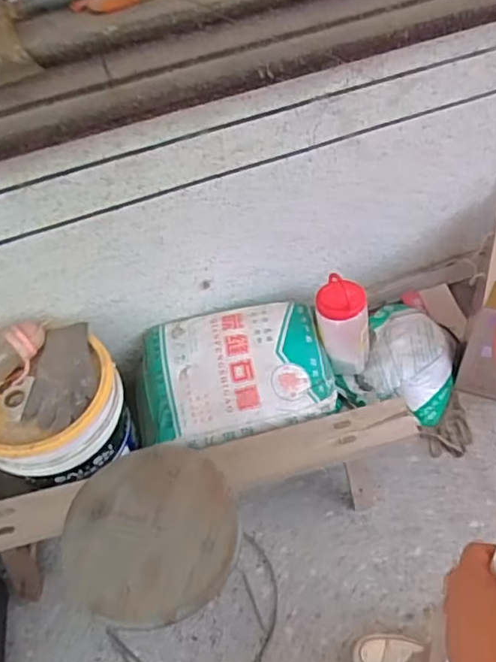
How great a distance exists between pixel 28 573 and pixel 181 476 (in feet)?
1.657

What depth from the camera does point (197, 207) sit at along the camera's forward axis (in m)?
1.179

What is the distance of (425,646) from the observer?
110.3 centimetres

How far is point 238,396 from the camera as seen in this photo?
1.275 metres

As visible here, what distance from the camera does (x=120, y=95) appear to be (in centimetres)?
88.4

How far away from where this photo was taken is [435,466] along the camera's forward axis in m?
1.371

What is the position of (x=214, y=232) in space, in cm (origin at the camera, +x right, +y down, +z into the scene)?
(-7.1, -20.7, 124.6)

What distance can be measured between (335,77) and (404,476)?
0.866 meters

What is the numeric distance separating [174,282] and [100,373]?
26.9 cm

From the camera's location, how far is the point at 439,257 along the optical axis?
1.587 metres

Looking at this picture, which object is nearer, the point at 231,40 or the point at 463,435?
the point at 231,40

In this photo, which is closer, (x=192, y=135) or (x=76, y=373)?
(x=192, y=135)

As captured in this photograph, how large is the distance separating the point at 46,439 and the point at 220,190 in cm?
57.5

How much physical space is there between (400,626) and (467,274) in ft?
3.008

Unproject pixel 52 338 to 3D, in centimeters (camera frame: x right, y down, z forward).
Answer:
(-39.3, 1.5, 119.1)

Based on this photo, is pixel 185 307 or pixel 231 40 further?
pixel 185 307

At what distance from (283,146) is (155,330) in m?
0.511

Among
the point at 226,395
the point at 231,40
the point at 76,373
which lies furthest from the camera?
the point at 226,395

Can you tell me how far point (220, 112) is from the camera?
3.336 feet

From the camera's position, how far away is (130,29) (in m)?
0.831

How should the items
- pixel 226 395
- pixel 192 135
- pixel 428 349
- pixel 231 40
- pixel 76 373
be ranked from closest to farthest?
1. pixel 231 40
2. pixel 192 135
3. pixel 76 373
4. pixel 226 395
5. pixel 428 349

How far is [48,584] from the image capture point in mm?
1277

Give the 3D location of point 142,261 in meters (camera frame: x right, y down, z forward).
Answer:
(-0.217, -0.144, 1.222)
